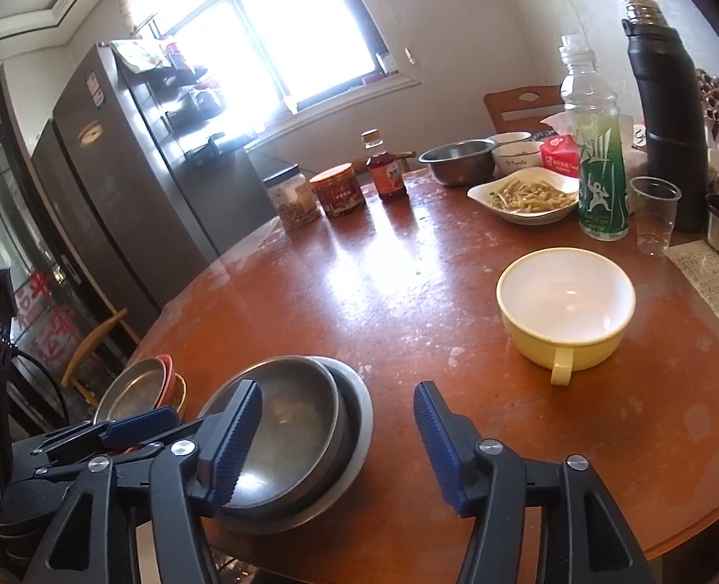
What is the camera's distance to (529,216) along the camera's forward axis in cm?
31.4

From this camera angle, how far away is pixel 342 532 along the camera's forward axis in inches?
6.04

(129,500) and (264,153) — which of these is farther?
(264,153)

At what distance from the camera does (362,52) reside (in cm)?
116.2

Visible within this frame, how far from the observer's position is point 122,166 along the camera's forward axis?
830 mm

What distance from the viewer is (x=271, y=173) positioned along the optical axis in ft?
4.840

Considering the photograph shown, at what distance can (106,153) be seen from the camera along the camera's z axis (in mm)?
798

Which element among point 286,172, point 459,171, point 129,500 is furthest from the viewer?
point 286,172

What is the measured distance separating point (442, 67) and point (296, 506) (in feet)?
5.005

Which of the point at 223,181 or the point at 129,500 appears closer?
the point at 129,500

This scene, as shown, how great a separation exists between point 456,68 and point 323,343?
4.546 ft

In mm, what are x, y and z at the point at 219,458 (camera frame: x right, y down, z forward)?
(-37, 45, 68)

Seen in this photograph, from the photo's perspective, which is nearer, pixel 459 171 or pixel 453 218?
pixel 453 218

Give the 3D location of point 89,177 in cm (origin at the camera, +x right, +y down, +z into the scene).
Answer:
(-112.8, -50.8, 87.0)

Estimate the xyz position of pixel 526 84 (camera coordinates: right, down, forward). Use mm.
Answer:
(787, -966, 1046)

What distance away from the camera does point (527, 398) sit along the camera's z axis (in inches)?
7.32

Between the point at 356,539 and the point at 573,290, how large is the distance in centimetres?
24.8

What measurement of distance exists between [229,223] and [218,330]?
892 mm

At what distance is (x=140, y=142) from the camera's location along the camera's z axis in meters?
0.787

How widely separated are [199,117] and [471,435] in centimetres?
139.7

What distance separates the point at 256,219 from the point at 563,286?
1374 mm

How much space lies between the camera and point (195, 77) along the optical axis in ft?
3.101

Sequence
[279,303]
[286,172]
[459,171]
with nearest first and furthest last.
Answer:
1. [279,303]
2. [459,171]
3. [286,172]
